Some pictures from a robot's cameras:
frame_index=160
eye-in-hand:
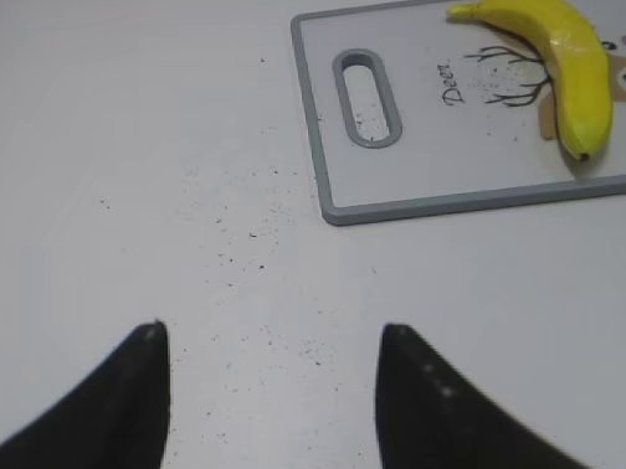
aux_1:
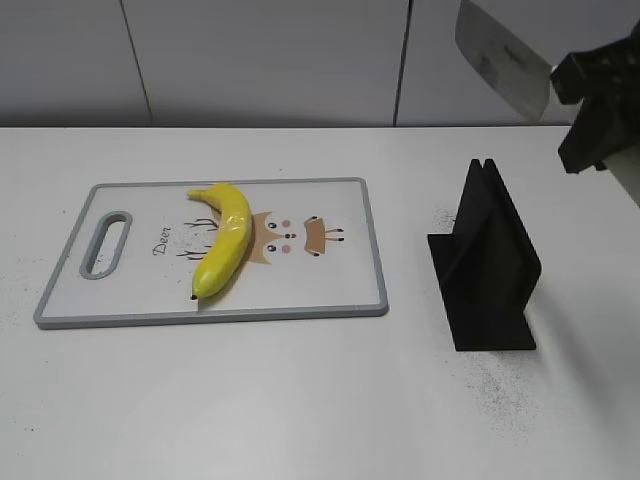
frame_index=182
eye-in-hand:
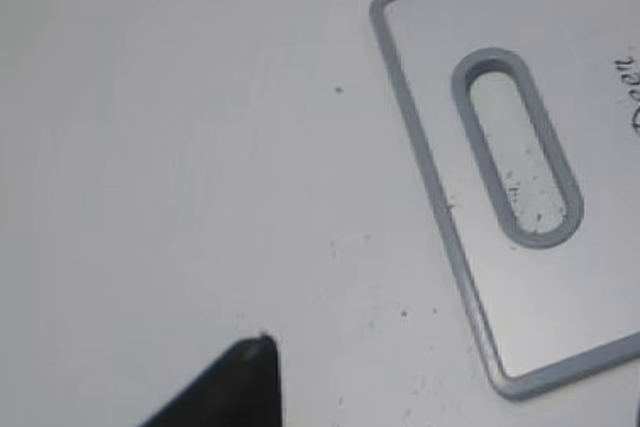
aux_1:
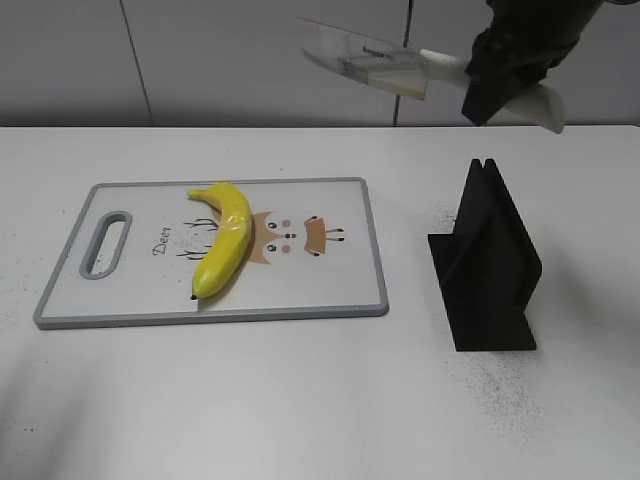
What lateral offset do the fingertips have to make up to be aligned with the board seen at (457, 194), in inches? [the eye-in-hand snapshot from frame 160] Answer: right by 4.9
